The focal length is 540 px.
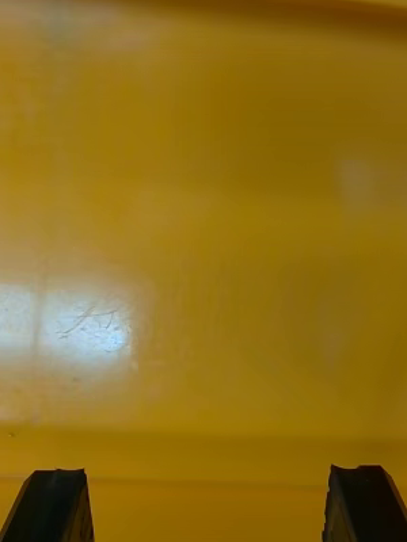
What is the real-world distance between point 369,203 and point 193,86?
0.094 meters

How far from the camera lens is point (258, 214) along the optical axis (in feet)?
0.770

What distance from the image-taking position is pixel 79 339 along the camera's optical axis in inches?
10.43

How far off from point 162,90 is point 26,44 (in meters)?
0.053

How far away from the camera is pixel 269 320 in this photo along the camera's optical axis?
26.4 centimetres

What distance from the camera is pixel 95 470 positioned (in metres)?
0.312

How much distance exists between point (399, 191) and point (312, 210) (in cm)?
3.9

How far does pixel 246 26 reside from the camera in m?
0.194

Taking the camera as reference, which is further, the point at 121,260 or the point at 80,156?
the point at 121,260

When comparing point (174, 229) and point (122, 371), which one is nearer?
point (174, 229)

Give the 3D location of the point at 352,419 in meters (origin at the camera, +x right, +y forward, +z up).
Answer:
(0.083, 0.302, -0.083)

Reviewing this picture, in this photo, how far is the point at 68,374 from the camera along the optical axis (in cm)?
27.6

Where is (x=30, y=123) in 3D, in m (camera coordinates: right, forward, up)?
(-0.069, 0.209, 0.059)

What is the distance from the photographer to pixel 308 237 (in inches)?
9.51

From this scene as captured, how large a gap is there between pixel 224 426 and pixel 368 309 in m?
0.103

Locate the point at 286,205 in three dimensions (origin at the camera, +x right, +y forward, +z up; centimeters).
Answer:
(3.7, 23.3, 2.9)

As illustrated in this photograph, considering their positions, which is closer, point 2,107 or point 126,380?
point 2,107

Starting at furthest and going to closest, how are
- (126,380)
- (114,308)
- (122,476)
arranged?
(122,476) > (126,380) > (114,308)

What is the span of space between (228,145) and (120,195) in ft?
0.167

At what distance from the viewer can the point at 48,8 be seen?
188 mm

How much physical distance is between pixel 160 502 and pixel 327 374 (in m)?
0.123

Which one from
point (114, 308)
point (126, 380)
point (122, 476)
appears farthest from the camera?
point (122, 476)

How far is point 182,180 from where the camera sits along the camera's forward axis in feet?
0.737
